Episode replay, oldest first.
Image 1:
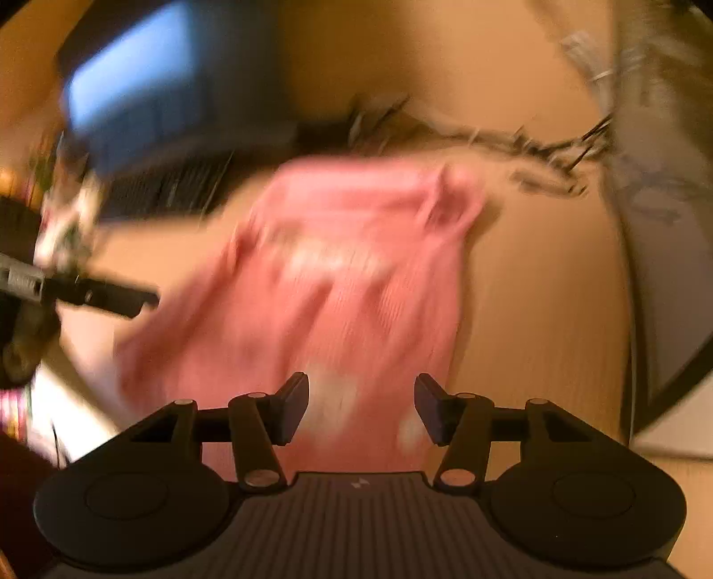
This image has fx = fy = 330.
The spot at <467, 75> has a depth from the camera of 0.38 metres.
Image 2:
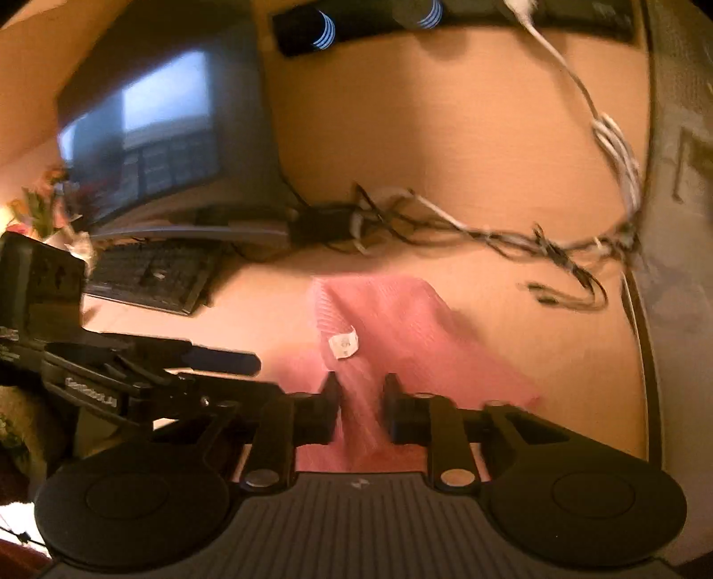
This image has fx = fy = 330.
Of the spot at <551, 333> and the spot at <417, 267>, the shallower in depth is the spot at <551, 333>.
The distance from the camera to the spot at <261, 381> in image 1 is 0.25 metres.
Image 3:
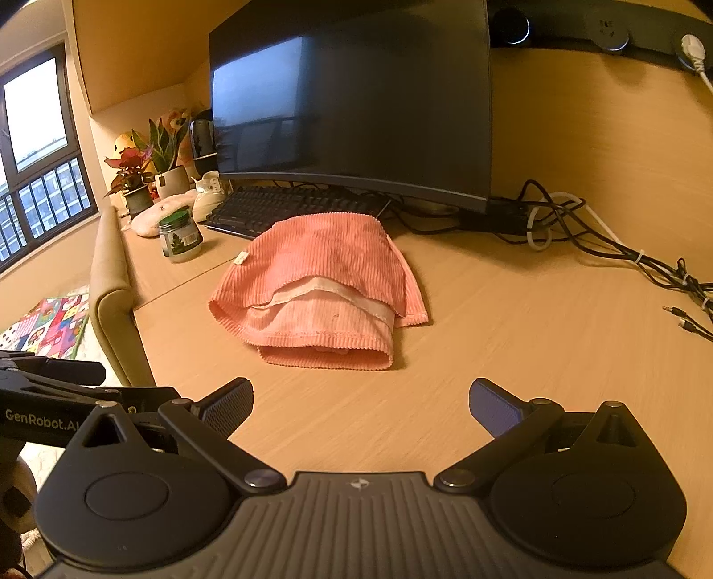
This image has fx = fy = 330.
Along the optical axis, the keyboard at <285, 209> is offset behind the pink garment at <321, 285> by 0.27 metres.
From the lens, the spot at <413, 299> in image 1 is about 0.26 metres away.
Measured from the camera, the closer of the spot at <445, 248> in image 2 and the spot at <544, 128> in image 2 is the spot at <544, 128> in image 2.
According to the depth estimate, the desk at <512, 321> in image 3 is 0.31 metres from the camera.
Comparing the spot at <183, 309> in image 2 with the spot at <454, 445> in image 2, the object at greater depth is the spot at <183, 309> in image 2.
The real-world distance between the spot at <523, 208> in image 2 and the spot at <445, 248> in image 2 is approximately 0.12 metres.
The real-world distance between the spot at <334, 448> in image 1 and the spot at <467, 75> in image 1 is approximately 0.49 metres.
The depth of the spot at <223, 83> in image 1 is 0.33 metres.
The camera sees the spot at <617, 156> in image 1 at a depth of 0.28 metres.
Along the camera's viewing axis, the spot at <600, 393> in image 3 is 0.22 metres out.
